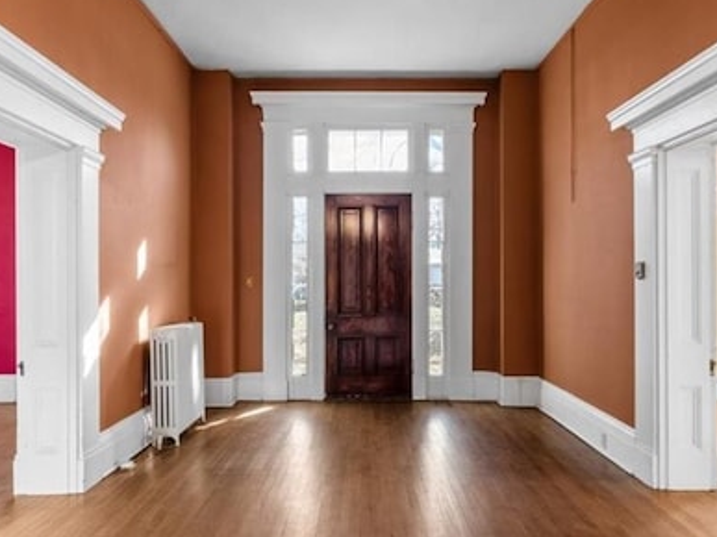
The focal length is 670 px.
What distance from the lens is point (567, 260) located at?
624 cm

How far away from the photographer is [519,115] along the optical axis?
288 inches

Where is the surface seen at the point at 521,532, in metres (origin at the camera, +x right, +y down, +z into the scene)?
(0.89, 1.43, 3.58)

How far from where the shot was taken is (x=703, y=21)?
12.1 ft

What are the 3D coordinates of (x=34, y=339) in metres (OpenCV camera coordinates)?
(-2.08, 0.46, 4.42)

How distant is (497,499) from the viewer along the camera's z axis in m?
4.14

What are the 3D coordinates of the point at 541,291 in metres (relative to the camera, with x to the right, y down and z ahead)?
(2.00, 0.25, 7.18)

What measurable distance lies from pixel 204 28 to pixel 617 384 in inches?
184

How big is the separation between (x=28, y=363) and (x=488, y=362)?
4.83 meters

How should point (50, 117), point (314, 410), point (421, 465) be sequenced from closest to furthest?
point (50, 117)
point (421, 465)
point (314, 410)

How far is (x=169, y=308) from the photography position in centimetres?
650

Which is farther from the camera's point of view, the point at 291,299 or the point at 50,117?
the point at 291,299

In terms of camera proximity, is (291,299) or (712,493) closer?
(712,493)

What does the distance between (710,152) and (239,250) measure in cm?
498

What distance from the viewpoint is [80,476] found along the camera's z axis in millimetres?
4404

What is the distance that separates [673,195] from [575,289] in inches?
73.1

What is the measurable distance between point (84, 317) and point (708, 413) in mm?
4135

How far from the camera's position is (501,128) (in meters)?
7.43

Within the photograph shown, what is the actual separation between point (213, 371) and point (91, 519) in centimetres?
344

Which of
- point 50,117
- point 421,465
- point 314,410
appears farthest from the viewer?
point 314,410

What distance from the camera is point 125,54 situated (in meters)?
5.32

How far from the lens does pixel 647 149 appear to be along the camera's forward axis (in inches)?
173

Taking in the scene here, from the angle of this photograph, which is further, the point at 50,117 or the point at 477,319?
the point at 477,319
